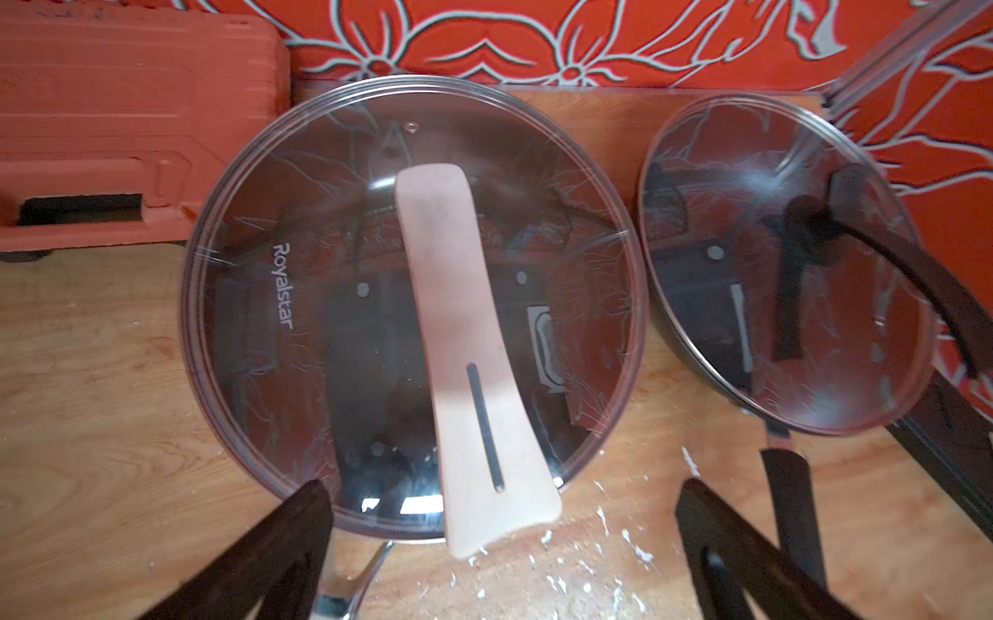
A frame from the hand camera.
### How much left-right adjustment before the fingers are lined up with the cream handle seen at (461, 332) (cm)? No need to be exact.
left 2

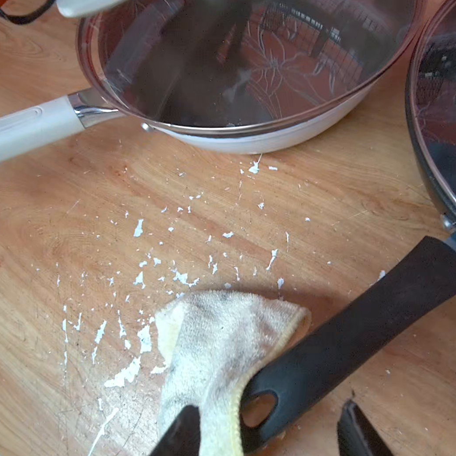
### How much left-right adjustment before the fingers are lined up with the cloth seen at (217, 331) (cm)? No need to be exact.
left 4

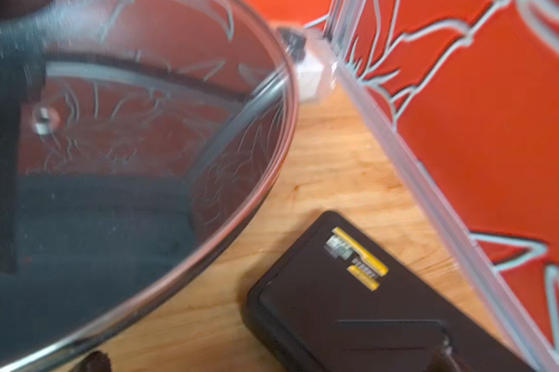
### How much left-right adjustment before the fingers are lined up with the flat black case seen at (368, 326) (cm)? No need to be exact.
right 5

